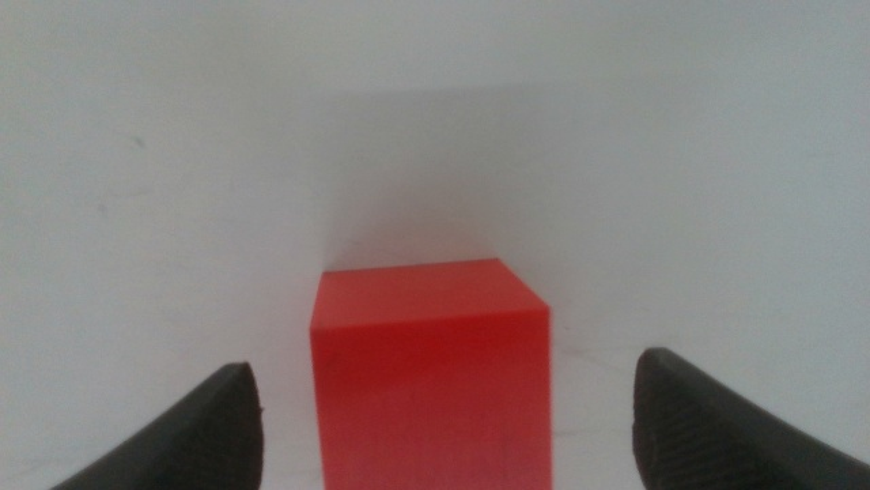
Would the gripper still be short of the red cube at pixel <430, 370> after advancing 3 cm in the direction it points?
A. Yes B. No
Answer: B
